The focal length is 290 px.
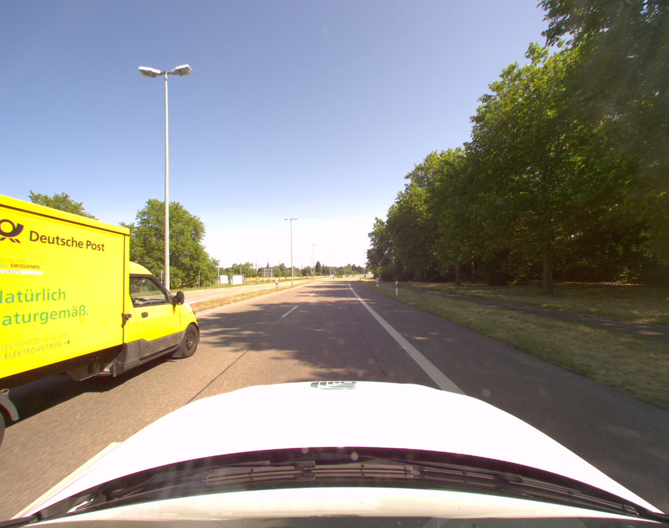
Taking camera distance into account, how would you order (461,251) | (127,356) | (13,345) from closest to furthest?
(13,345) → (127,356) → (461,251)

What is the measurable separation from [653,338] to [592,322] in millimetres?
2631

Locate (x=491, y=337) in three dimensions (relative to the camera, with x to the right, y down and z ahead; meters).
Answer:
(3.71, 1.71, 6.79)

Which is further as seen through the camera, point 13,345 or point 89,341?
point 89,341

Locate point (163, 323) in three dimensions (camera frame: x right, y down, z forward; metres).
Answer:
(-2.82, 0.96, 4.66)

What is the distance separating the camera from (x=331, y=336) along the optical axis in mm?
7192

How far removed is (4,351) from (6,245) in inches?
34.3

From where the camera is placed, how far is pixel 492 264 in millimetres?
34467

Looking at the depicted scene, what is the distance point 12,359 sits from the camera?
2352 millimetres

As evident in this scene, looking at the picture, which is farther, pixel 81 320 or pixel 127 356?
pixel 127 356

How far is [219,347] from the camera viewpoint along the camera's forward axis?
20.3 ft

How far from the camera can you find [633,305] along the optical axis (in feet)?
42.6

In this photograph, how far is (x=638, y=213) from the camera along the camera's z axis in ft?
29.2

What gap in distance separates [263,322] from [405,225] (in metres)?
27.4

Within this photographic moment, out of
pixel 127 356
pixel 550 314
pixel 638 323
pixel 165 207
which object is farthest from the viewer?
pixel 165 207

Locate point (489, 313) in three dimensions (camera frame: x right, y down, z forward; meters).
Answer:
(5.66, 1.80, 10.49)

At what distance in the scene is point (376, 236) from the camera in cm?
6532

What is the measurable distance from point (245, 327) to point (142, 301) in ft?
15.7

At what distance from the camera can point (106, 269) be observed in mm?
3795

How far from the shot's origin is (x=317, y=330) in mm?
8020

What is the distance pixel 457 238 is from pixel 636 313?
420 inches

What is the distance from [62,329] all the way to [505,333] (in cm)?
806

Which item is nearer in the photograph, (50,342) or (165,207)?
(50,342)
